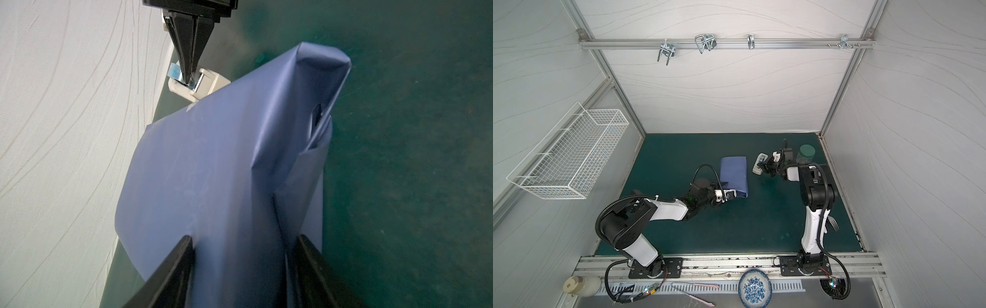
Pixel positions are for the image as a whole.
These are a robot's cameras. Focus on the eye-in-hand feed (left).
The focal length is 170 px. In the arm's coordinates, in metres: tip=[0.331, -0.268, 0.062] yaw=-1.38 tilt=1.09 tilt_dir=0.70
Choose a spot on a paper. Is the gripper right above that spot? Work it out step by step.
Paper: pixel (213, 165)
Spot straight below the gripper: (242, 248)
Offset right in the image ≈ -0.001 m
Offset up in the image ≈ 0.040 m
Image right, in the arm's axes = (cos(yaw), sin(yaw)) = (cos(-1.38), sin(-1.38)) = (0.190, -0.982)
Image up, in the arm's axes = (-sin(yaw), cos(yaw)) = (0.982, 0.190)
Move = offset right × image right + offset up × image up = -0.001 × (0.190, -0.982) + 0.040 × (0.982, 0.190) = (0.039, 0.009) m
New position = tip + move = (0.331, -0.268) + (0.039, 0.009) = (0.370, -0.259) m
Length of the move = √(0.039² + 0.009²) = 0.040 m
Lined up (within 0.02 m)? 0.040 ≥ 0.02, so no
